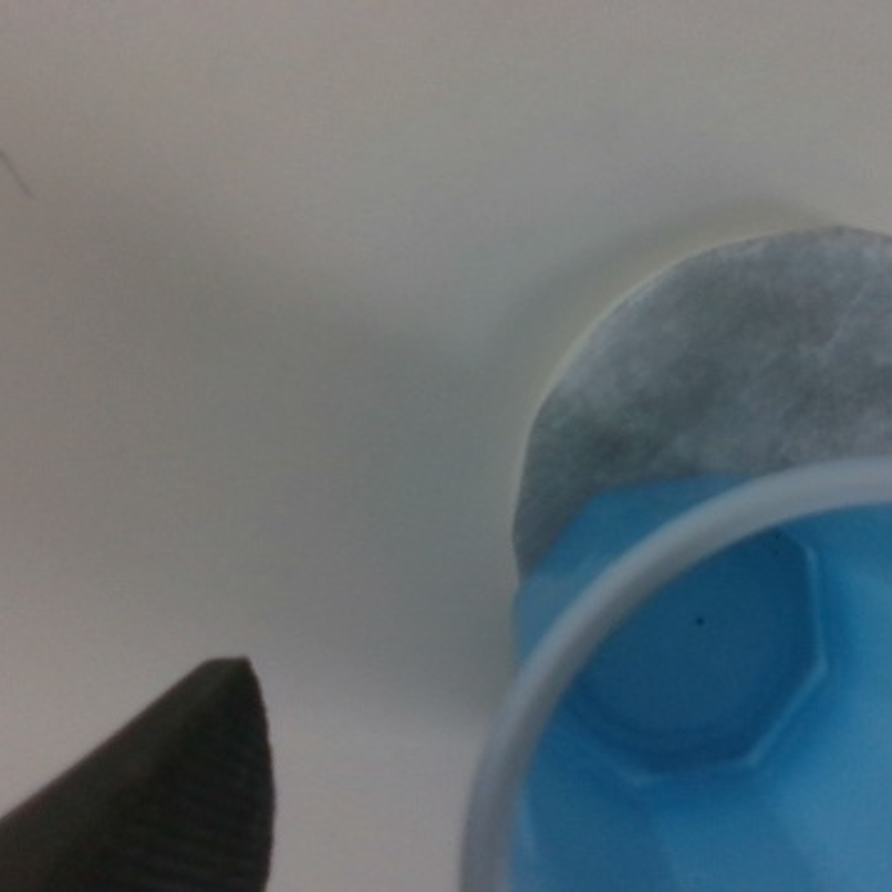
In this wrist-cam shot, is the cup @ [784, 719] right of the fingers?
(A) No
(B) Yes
(B) Yes
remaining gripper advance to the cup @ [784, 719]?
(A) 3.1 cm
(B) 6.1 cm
(B) 6.1 cm
